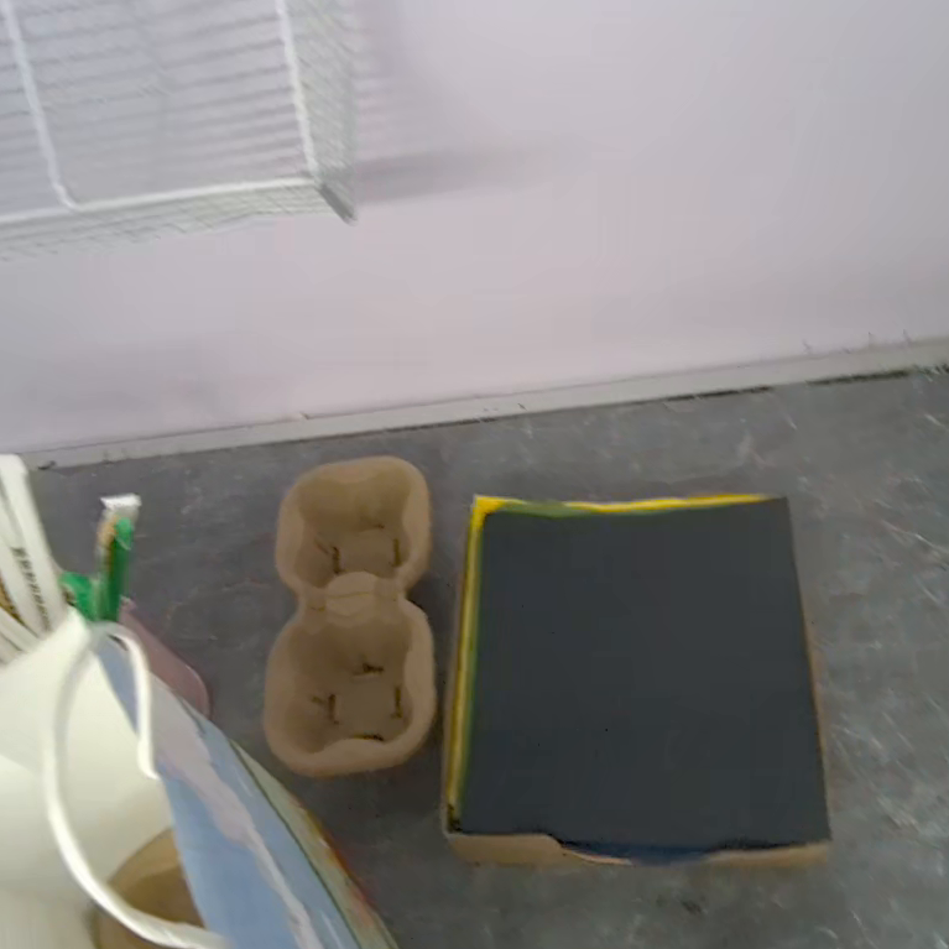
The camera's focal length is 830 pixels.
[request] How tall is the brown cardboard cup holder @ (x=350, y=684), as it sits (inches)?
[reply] 2.2 in
